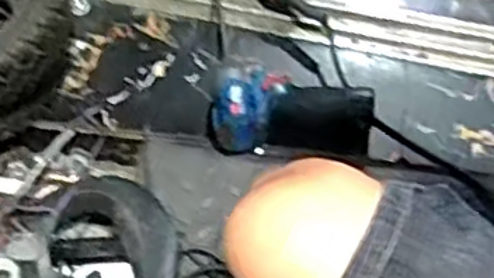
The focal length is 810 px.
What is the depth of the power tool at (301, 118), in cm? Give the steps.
Opposite edges: (209, 111), (374, 114)
Real size across the view ~ 19.4 cm
Size in pixels = sqrt((374 - 209)**2 + (114 - 111)**2) = 165 px
Distance = focal length * real size / size in pixels = 810 * 19.4 / 165 = 95.2 cm
